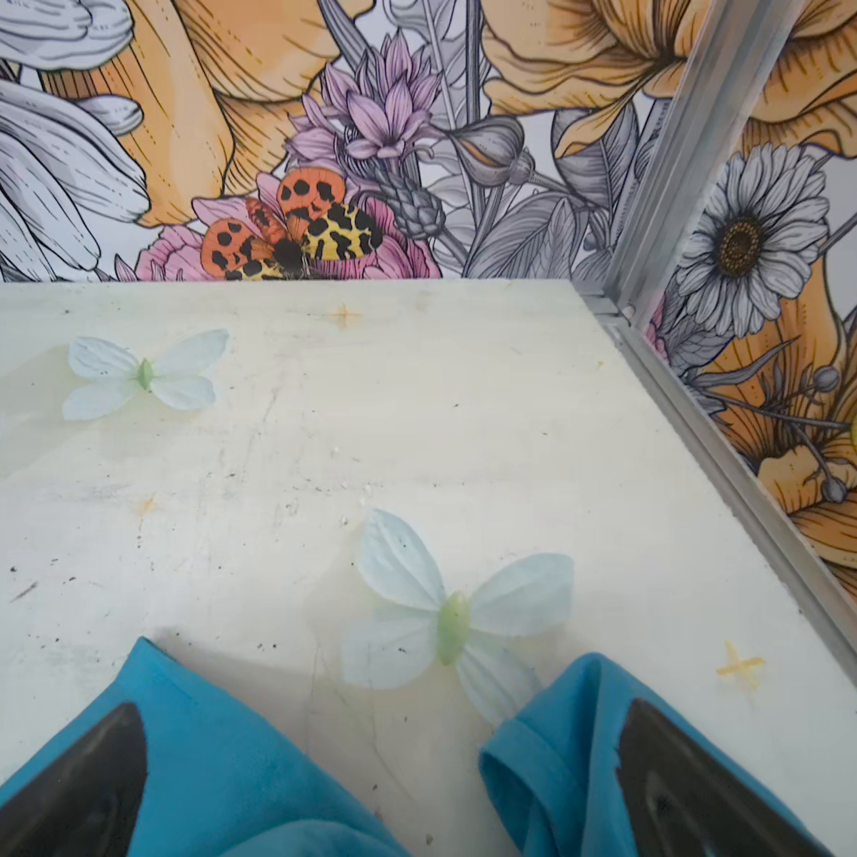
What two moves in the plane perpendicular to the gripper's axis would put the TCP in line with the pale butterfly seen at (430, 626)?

Right: 2.3 centimeters, then down: 7.2 centimeters.

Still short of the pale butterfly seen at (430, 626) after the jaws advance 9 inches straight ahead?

No.

